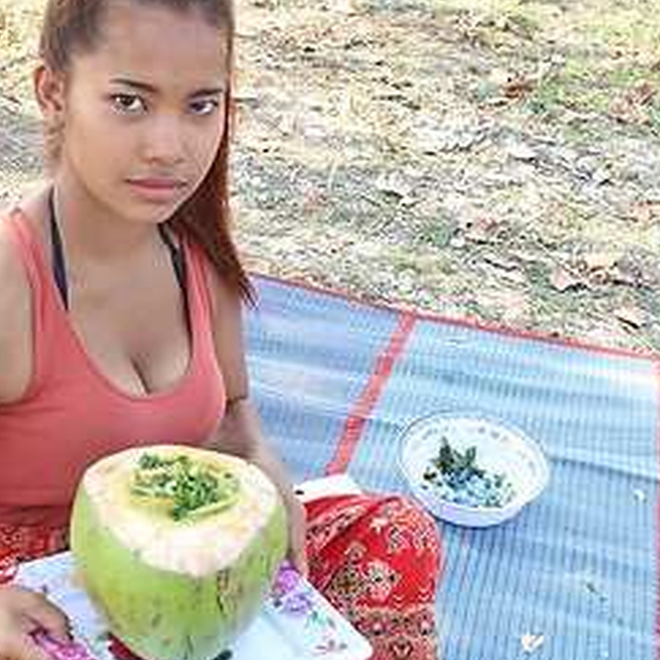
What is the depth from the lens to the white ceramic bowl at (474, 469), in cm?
284.0
